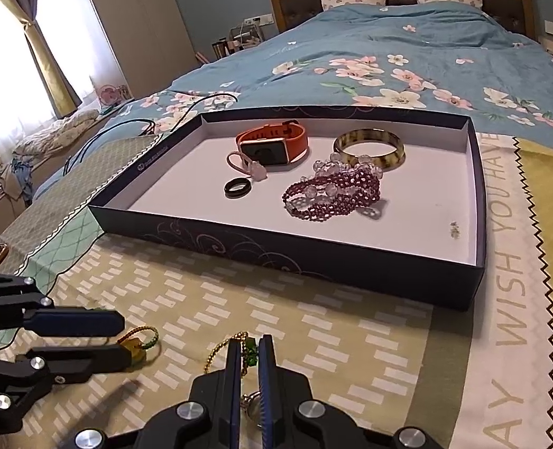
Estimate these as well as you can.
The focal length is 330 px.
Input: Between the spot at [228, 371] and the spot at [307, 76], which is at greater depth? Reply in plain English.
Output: Out of the spot at [228, 371] and the spot at [307, 76], the one further from the camera is the spot at [307, 76].
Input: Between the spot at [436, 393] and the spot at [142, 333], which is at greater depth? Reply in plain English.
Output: Out of the spot at [436, 393] and the spot at [142, 333], the one further from the camera is the spot at [142, 333].
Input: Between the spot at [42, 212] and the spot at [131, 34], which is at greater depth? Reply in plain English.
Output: Out of the spot at [42, 212] and the spot at [131, 34], the one further from the camera is the spot at [131, 34].
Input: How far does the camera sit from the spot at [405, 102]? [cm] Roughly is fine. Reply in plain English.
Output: The distance between the camera and the spot at [405, 102] comes out to 53 cm.
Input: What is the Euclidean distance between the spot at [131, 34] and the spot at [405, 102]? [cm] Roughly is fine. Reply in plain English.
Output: The spot at [131, 34] and the spot at [405, 102] are 245 cm apart.
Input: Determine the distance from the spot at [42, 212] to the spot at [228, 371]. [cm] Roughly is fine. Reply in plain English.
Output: distance from the spot at [42, 212] to the spot at [228, 371] is roughly 42 cm
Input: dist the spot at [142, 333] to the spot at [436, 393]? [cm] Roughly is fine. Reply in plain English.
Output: The spot at [142, 333] and the spot at [436, 393] are 16 cm apart.
